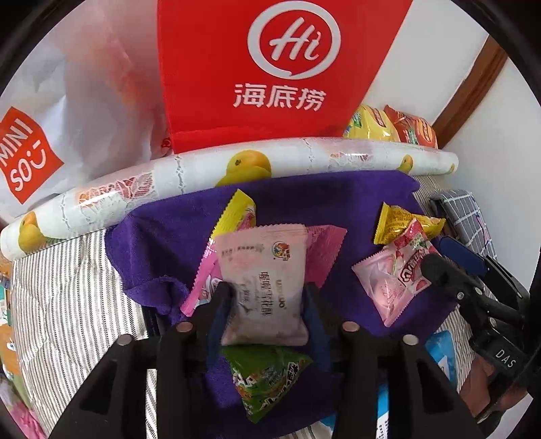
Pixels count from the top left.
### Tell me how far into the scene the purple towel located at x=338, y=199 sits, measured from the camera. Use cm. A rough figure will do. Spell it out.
Twenty-three centimetres.

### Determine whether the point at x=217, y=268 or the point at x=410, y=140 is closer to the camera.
The point at x=217, y=268.

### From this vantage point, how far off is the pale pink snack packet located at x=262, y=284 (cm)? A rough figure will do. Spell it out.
Eleven centimetres.

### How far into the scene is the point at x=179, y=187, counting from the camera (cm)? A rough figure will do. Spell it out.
Sixteen centimetres.

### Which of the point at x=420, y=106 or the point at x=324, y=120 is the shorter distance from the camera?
The point at x=324, y=120.

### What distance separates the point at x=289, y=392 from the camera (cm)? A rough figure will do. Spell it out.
Fourteen centimetres.

